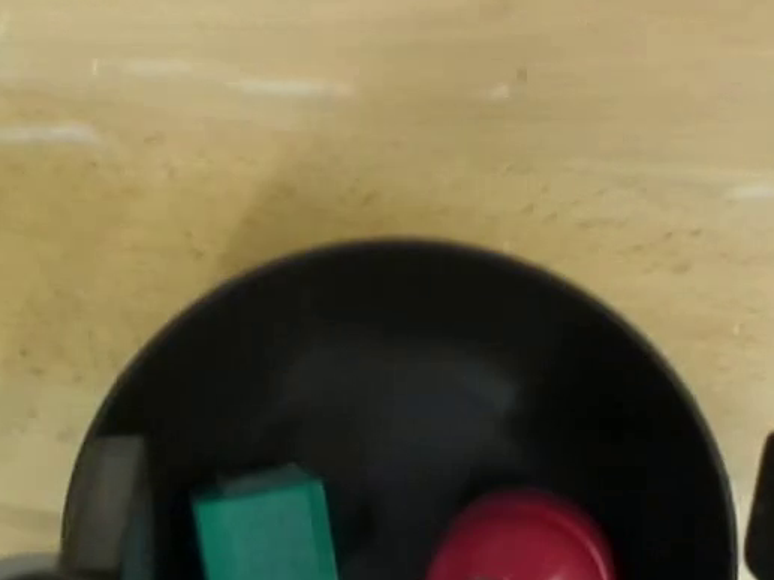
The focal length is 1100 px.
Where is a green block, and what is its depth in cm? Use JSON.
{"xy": [271, 553], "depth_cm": 31.6}
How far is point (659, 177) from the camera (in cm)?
32.0
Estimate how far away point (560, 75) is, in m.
0.317
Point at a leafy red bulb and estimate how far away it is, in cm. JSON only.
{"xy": [521, 544], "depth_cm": 29.6}
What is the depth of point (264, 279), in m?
0.271
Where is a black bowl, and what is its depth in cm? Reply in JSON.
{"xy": [378, 339], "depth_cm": 32.6}
